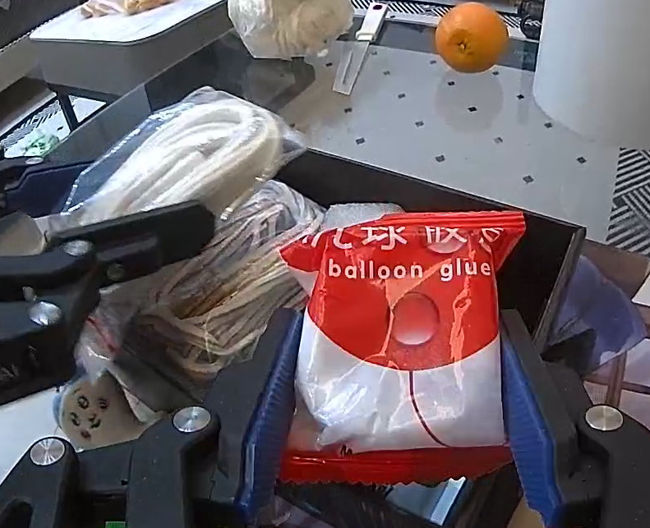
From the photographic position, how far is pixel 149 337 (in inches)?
6.62

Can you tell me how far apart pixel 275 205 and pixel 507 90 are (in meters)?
0.280

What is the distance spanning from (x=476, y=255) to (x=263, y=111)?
10.2 cm

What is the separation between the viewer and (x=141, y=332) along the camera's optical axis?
0.169m

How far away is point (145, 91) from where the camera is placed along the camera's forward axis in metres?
0.474

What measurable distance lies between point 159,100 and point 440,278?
42.4 centimetres

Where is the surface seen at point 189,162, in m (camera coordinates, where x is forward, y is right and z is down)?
(0.167, -0.047, -0.034)

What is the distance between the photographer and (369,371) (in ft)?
0.340

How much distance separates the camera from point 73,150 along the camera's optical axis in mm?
411

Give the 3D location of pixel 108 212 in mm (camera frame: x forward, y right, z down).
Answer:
(162, -75, -16)

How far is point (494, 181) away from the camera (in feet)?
1.008

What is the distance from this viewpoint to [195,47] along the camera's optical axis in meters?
0.961

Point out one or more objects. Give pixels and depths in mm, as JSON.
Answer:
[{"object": "balloon-glue packet", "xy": [402, 338], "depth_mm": 105}]

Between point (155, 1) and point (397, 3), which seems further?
point (397, 3)

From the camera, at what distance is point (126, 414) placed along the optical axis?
0.185 metres

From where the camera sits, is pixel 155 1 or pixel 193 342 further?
pixel 155 1

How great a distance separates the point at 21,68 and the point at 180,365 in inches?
73.74

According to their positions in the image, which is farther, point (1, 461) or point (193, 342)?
point (1, 461)
